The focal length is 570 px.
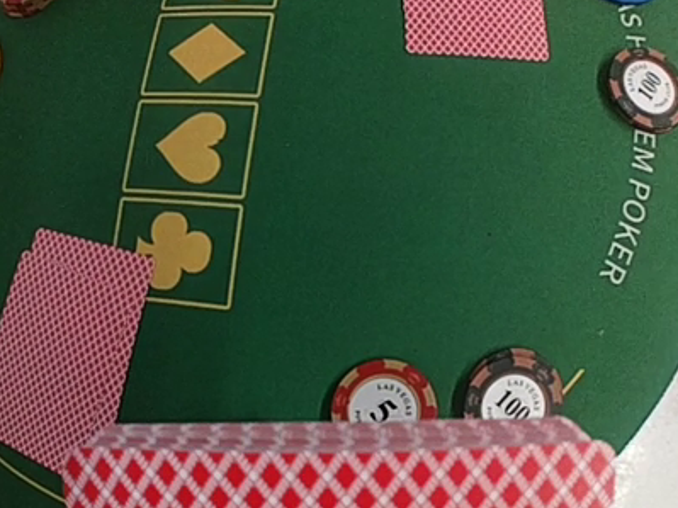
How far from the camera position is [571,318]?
0.714 ft

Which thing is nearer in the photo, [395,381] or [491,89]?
[395,381]

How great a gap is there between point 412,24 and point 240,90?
0.263 feet

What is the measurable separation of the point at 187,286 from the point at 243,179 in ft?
0.162

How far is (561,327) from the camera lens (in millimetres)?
217

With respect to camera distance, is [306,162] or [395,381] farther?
[306,162]

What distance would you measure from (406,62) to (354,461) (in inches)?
8.29

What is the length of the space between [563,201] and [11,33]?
0.281m

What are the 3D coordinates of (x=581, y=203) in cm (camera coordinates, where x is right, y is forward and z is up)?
(10.0, 22.4, 2.3)

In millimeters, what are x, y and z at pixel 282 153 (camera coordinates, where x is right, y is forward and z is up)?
(-23, 234, 41)

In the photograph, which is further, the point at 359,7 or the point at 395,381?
the point at 359,7

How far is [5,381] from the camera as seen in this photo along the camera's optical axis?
0.750 ft

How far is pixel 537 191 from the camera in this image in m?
0.226

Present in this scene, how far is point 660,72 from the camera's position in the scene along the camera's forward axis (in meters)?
0.223

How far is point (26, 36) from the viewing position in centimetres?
25.3

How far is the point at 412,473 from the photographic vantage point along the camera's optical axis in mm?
55

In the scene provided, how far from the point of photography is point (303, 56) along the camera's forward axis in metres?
0.240

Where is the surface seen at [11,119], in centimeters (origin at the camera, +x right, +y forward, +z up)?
(-16.0, 24.7, 7.0)

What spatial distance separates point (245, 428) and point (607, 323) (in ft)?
0.640

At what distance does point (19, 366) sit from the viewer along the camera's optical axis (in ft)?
0.752

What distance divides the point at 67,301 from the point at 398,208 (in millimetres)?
147
